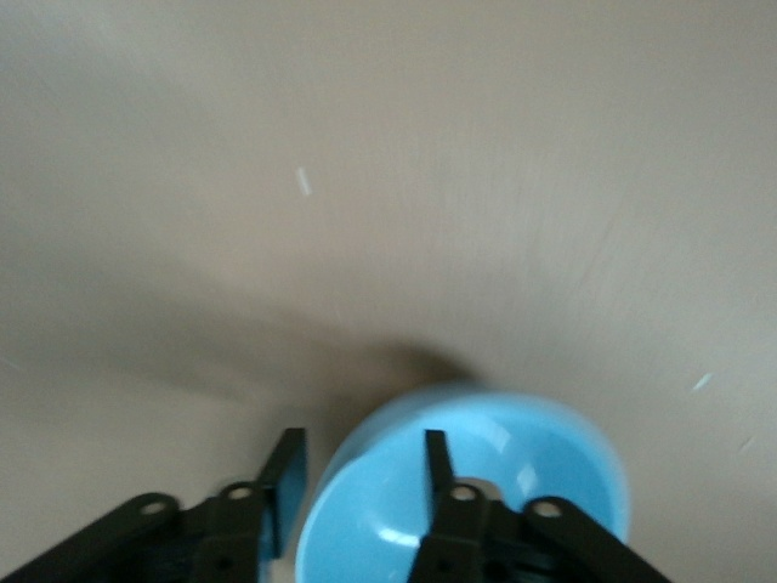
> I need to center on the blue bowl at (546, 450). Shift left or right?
It's right for the blue bowl at (546, 450).
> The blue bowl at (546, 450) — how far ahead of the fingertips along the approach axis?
Estimated 2.1 cm.
